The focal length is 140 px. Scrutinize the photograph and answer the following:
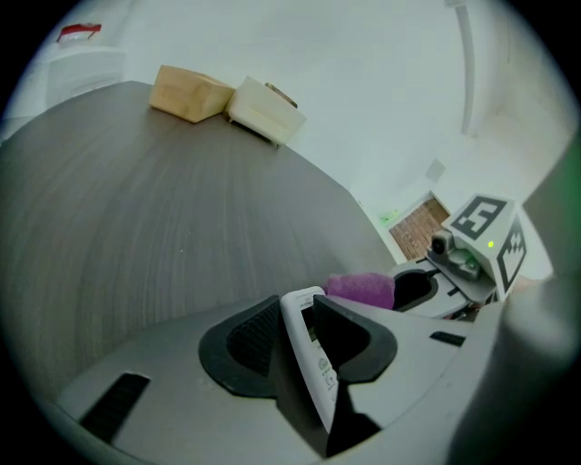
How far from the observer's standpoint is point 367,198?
3.402 feet

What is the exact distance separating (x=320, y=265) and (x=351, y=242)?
0.17 meters

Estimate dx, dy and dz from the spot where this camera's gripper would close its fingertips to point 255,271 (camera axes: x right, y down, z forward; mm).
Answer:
(-40, -18, 4)

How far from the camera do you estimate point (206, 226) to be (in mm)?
108

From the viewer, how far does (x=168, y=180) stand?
10.2 centimetres

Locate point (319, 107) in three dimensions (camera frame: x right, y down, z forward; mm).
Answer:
(103, -480, 421)

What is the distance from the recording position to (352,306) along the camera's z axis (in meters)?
0.08

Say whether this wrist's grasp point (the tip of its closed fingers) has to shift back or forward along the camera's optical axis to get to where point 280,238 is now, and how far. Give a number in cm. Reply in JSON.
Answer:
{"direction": "forward", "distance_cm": 5.1}

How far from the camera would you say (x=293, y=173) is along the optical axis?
0.34 m

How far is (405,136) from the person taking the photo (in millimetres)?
620

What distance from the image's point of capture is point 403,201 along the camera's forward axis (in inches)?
50.44

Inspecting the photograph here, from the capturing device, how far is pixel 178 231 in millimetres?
88

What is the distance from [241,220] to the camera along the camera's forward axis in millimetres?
139

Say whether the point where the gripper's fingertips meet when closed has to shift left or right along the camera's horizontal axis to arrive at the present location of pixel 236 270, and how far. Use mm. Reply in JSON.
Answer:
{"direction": "left", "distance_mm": 53}

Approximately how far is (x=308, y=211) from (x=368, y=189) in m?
0.92

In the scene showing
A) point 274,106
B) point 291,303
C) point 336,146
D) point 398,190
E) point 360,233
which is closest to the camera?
point 291,303

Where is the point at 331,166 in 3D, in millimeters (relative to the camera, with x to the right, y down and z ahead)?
(213, -349, 689)

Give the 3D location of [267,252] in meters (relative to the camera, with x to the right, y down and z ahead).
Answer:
(-0.025, 0.022, 0.135)

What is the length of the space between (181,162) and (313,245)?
20.4 centimetres

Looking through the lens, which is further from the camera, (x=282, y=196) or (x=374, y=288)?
(x=282, y=196)

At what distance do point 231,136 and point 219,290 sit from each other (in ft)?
1.01

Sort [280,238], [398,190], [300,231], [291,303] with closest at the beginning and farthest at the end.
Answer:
[291,303], [280,238], [300,231], [398,190]

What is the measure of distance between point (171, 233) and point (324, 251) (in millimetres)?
190

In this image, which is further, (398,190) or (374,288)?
(398,190)

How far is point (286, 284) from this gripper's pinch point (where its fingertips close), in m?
0.02

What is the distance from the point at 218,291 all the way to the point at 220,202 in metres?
0.09
